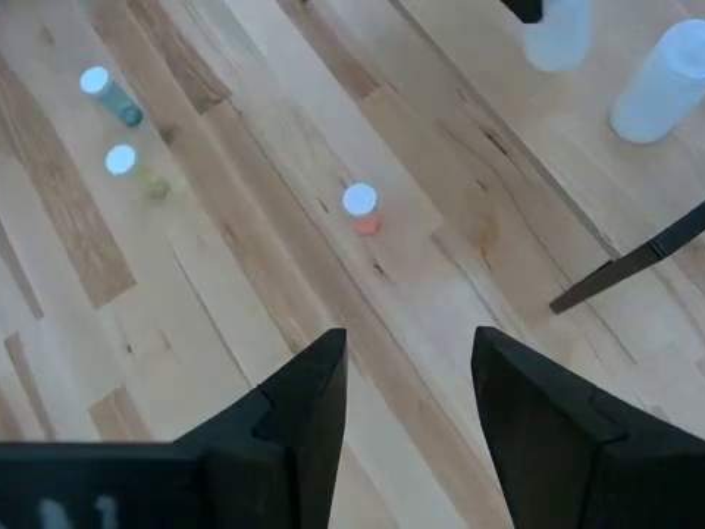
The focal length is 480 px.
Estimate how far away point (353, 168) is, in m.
0.45
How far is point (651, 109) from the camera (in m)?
0.24
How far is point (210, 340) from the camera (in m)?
0.42
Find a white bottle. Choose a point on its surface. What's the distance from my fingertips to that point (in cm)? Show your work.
Where the fingertips would meet: at (411, 348), depth ≈ 10.9 cm
White bottle: at (689, 60), depth ≈ 21.6 cm
Forward = object depth − fingertip depth = 21.6 − 10.9 = 10.7 cm
Right of the fingertips ≈ 13.8 cm
Down from the fingertips ≈ -11.3 cm
Straight-line distance = √(forward² + right² + down²) = √(10.7² + 13.8² + (-11.3)²) = 20.8 cm
